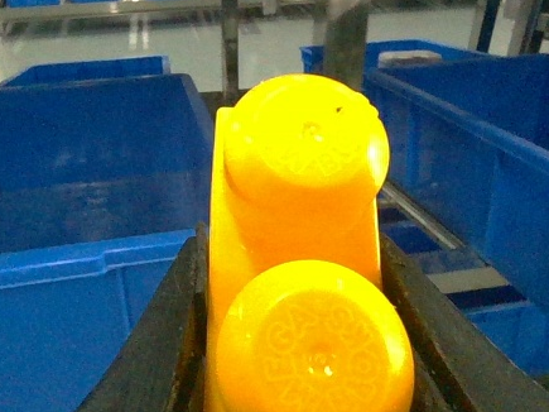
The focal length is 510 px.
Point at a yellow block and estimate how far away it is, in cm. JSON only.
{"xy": [308, 346], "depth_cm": 6.4}
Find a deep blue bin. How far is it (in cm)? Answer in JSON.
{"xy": [5, 302], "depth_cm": 36.0}
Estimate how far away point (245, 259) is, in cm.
8.0
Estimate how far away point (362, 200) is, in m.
0.075
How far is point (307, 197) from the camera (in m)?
0.072
